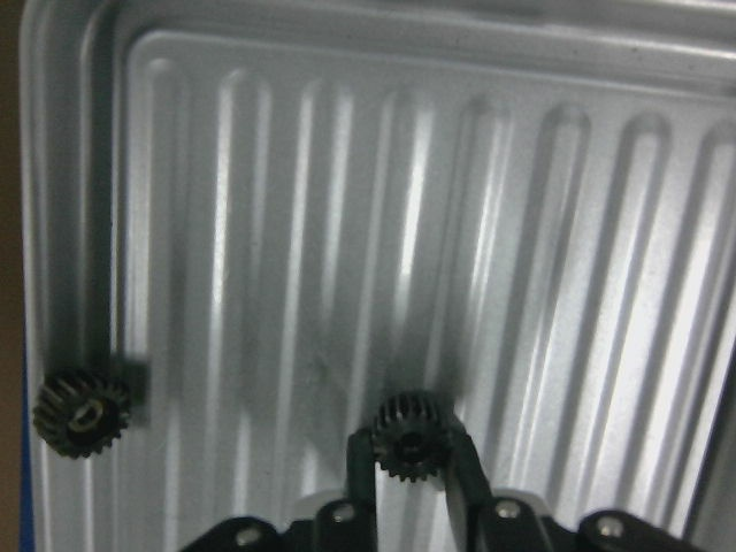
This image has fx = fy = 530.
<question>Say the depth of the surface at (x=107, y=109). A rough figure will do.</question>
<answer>The surface at (x=107, y=109) is at a depth of 14 cm.</answer>
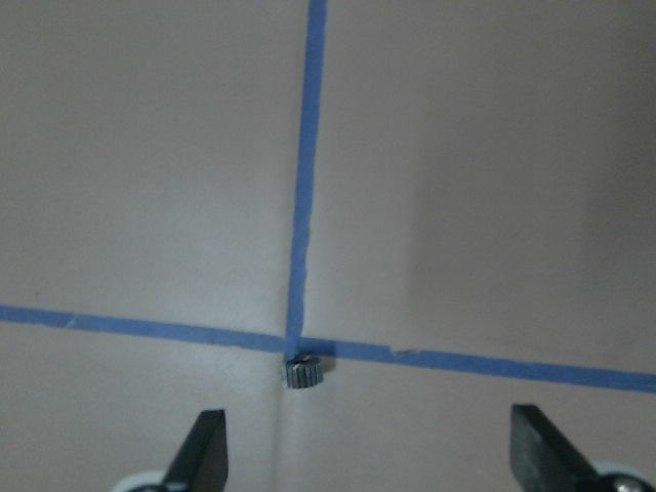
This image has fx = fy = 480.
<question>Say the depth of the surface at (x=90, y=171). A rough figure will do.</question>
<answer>The surface at (x=90, y=171) is at a depth of 28 cm.</answer>
